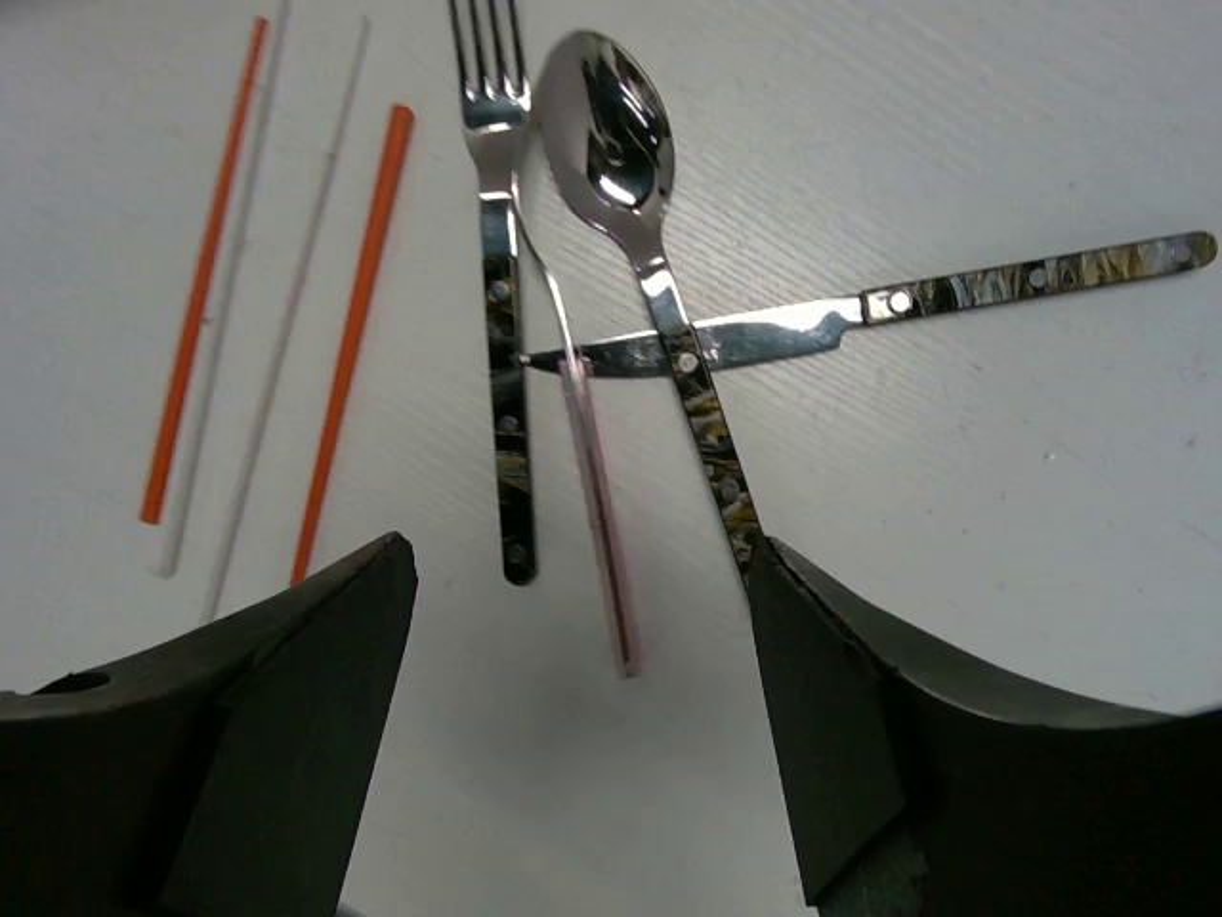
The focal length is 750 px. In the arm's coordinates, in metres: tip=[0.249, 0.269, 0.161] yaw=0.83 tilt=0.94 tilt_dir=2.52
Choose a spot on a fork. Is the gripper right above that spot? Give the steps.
Fork: at (499, 96)
Going straight down, the gripper lands at: (653, 530)
Offset right in the picture ≈ -0.064 m
Offset up in the picture ≈ 0.175 m
Picture right, in the arm's axes = (cos(yaw), sin(yaw)) = (cos(0.83), sin(0.83)) = (0.675, 0.738)
Picture up, in the arm's axes = (-sin(yaw), cos(yaw)) = (-0.738, 0.675)
Move = offset right × picture right + offset up × picture up = -0.064 × (0.675, 0.738) + 0.175 × (-0.738, 0.675) = (-0.172, 0.071) m
New position = tip + move = (0.249, 0.269) + (-0.172, 0.071) = (0.077, 0.340) m
Length of the move = √((-0.172)² + 0.071²) = 0.186 m
Lined up (within 0.02 m)? 0.186 ≥ 0.02, so no
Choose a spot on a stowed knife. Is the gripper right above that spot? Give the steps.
Stowed knife: at (804, 329)
Going straight down, the gripper lands at: (653, 530)
Offset right in the picture ≈ 0.058 m
Offset up in the picture ≈ 0.077 m
Picture right, in the arm's axes = (cos(yaw), sin(yaw)) = (cos(0.83), sin(0.83)) = (0.675, 0.738)
Picture up, in the arm's axes = (-sin(yaw), cos(yaw)) = (-0.738, 0.675)
Move = offset right × picture right + offset up × picture up = 0.058 × (0.675, 0.738) + 0.077 × (-0.738, 0.675) = (-0.018, 0.095) m
New position = tip + move = (0.249, 0.269) + (-0.018, 0.095) = (0.231, 0.364) m
Length of the move = √((-0.018)² + 0.095²) = 0.097 m
Lined up (within 0.02 m)? 0.097 ≥ 0.02, so no
